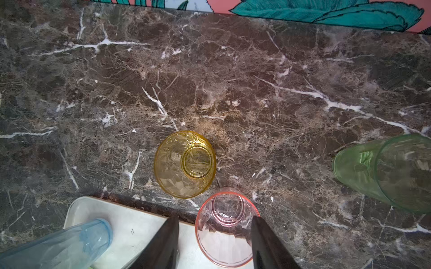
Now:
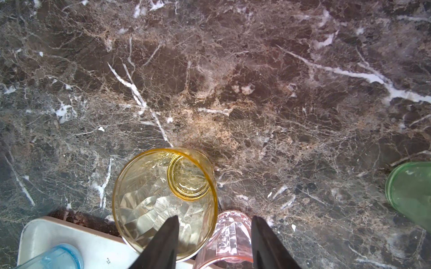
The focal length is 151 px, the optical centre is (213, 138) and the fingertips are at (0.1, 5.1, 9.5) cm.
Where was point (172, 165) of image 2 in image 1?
[184, 155]
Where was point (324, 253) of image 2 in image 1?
[295, 217]
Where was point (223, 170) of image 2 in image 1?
[220, 158]
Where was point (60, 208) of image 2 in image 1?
[97, 190]
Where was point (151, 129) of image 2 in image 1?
[170, 130]
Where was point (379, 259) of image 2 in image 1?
[334, 221]
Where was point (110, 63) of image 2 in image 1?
[143, 87]
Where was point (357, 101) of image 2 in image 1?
[308, 109]
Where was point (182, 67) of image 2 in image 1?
[192, 89]
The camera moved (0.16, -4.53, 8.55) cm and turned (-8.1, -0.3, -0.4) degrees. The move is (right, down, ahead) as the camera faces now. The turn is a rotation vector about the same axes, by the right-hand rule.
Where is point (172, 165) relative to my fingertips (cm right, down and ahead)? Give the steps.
Match in image 1: (184, 155)
Lens distortion: small
With the camera's turn undone = (184, 155) rotated by (8.1, 0.3, 0.4) degrees = (185, 133)
Parallax in y = 133 - 165 = -32 px
Pixels from centre = 133 - 138 = -5 px
Depth = (focal length · move down - pixels from centre · move ahead) / parallax = (151 · (-4.53) - (-5) · 8.55) / (-32) = (-684.03 - (-42.75)) / (-32) = -641.28 / (-32) = 20.0 cm
Right of the camera ≈ -5.5 cm
Down from the camera ≈ 3.3 cm
Offset = (right, down, depth) - fingertips = (-5.5, 3.3, 20.0) - (0.1, 5.1, 9.5) = (-5.6, -1.8, 10.5) cm
If I closed now, would that point be between the fingertips? no
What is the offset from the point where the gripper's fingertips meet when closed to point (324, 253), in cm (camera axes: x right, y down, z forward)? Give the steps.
Match in image 1: (295, 217)
Lens distortion: small
With the camera's turn undone = (295, 217) rotated by (8.1, 0.3, 0.4) degrees = (291, 192)
Parallax in y = 192 - 253 = -61 px
Pixels from centre = 192 - 138 = 54 px
Depth = (focal length · move down - pixels from centre · move ahead) / parallax = (151 · (-4.53) - 54 · 8.55) / (-61) = (-684.03 - 461.7) / (-61) = -1145.73 / (-61) = 18.8 cm
Right of the camera ≈ 13.8 cm
Down from the camera ≈ 13.3 cm
Offset = (right, down, depth) - fingertips = (13.8, 13.3, 18.8) - (0.1, 5.1, 9.5) = (13.7, 8.2, 9.3) cm
If I closed now, would that point be between the fingertips? no
